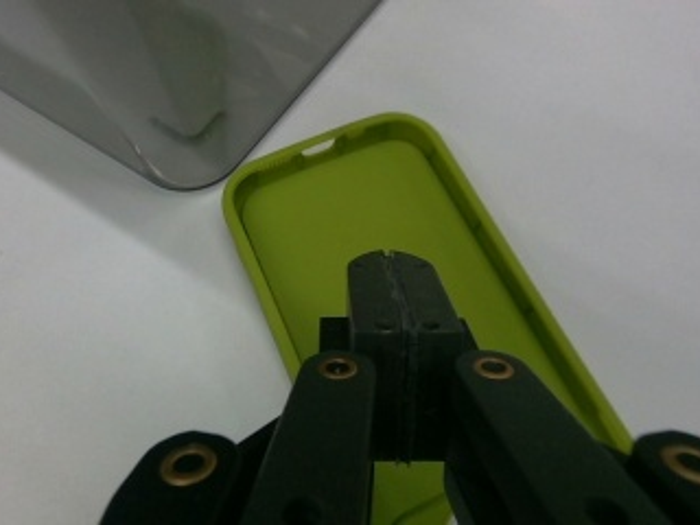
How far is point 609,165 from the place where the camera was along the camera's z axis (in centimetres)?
17.0

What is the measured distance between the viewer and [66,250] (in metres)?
0.153

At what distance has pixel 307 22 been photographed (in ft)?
0.618

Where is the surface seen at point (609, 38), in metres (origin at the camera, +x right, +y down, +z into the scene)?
(0.106, -0.092, 0.194)

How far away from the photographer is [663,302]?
15.0 cm

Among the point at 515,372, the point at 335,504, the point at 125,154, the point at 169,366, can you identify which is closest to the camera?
the point at 335,504

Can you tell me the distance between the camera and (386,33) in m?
0.193

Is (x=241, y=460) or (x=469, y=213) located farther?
(x=469, y=213)

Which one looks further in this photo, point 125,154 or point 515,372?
point 125,154

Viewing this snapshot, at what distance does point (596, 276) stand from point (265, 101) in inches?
5.06

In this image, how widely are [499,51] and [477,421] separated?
172mm

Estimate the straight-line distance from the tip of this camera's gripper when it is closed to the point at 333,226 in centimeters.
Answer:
5.1

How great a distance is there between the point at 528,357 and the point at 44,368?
5.65 inches

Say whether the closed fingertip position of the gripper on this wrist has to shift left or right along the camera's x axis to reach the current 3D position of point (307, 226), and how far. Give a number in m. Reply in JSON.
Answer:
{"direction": "left", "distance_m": 0.022}

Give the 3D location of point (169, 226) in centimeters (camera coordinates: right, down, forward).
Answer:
(-6.0, -1.2, 15.7)

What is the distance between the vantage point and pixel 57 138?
6.70 inches

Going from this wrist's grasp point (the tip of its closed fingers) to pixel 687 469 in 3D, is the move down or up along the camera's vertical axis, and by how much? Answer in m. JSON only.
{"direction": "down", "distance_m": 0.017}

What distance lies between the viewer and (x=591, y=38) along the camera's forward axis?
19.4 cm

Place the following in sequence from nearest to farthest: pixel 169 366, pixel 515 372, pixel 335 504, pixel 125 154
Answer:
pixel 335 504 < pixel 515 372 < pixel 169 366 < pixel 125 154

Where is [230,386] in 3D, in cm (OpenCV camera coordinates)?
(-3.5, 3.6, 13.8)

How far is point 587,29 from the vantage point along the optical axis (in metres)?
0.196

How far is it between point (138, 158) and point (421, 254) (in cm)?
10.3

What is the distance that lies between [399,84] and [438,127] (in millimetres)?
25

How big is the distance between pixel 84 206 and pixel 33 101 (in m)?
0.050

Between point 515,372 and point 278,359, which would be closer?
point 515,372

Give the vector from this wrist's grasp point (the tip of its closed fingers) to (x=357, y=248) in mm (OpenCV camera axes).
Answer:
(-5, -11, 43)

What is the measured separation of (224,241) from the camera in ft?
0.510
